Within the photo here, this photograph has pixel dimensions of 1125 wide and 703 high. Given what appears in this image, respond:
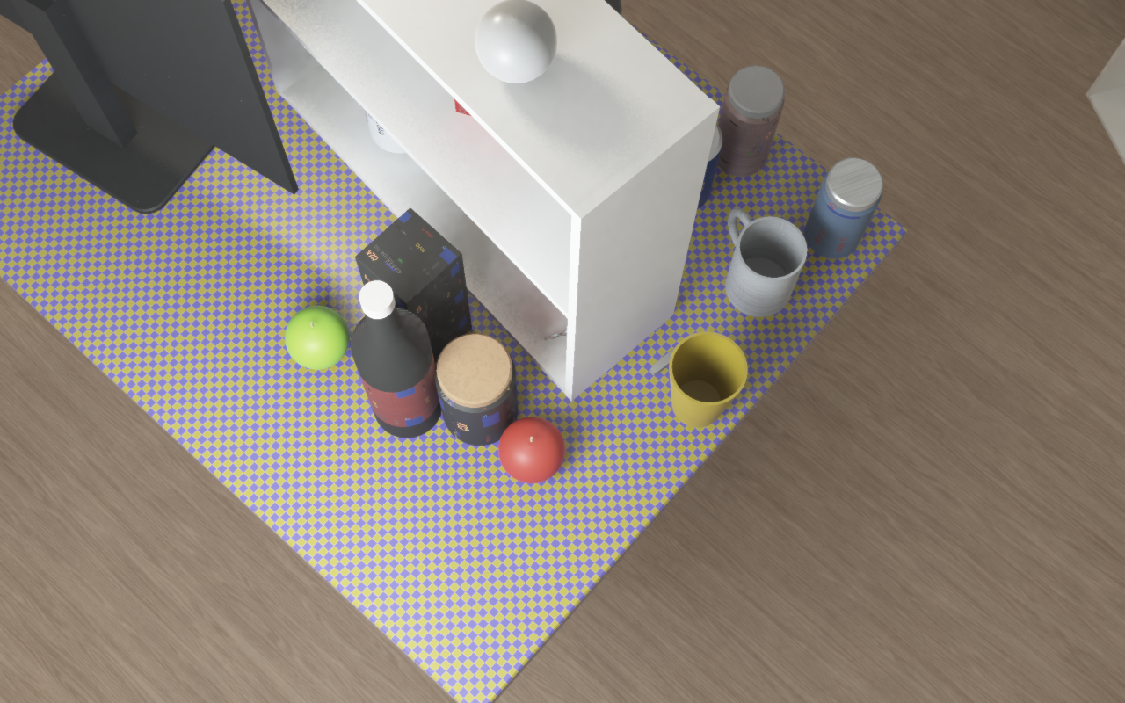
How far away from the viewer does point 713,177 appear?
5.061 ft

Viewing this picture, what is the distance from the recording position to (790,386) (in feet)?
7.57

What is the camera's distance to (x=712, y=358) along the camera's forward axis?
1.46 m

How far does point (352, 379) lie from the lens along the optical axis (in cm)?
151.1

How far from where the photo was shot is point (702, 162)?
3.949 feet

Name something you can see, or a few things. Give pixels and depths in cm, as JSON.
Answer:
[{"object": "bottle", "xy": [395, 364], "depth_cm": 130.0}, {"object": "box", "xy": [421, 277], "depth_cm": 134.0}]

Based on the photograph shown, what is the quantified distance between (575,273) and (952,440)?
1.27 m

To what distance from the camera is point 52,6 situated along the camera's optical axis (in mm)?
1353

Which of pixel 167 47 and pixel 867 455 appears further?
pixel 867 455

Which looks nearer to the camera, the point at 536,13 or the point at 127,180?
the point at 536,13

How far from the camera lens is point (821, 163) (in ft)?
8.07

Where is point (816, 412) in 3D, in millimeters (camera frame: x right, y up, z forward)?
(425, -102, 2292)

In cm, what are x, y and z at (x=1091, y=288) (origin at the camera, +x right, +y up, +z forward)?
(91.5, 10.9, 237.9)

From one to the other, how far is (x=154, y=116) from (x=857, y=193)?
816 millimetres

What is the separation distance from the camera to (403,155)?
1599mm

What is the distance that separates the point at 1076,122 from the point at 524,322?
143.0 cm

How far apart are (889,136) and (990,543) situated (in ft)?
2.47

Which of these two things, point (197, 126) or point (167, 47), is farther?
point (197, 126)
